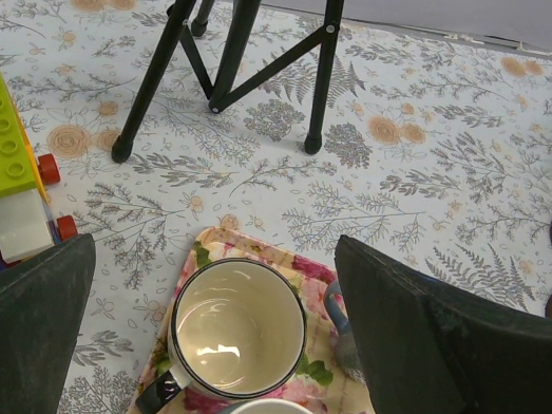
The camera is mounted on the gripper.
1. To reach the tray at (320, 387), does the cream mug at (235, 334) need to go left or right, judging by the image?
right
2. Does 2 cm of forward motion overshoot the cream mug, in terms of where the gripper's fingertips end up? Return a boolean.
false
